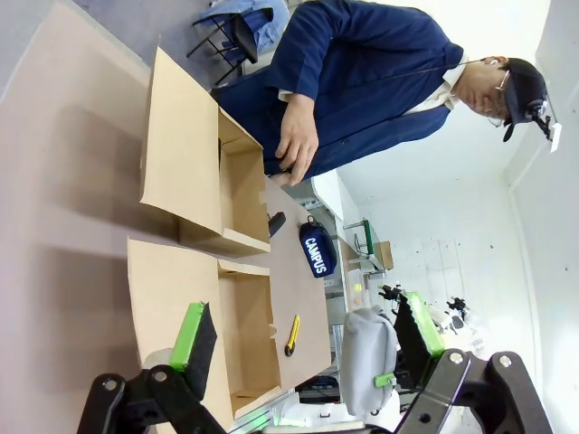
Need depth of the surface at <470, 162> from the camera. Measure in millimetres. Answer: 3206 millimetres
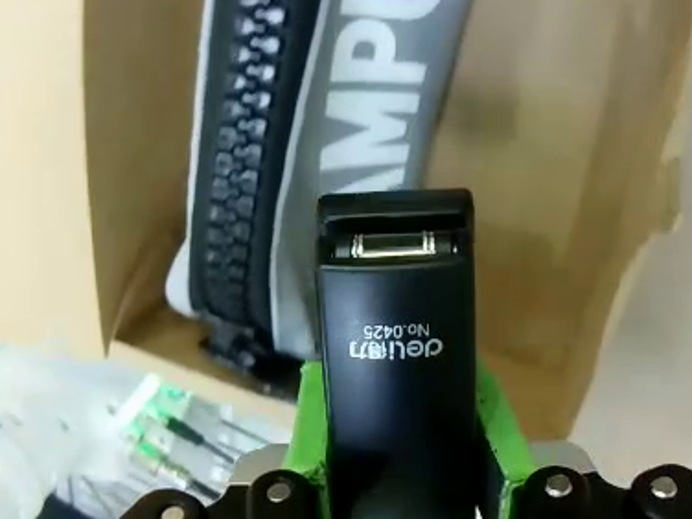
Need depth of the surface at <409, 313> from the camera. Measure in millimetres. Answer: 113 millimetres
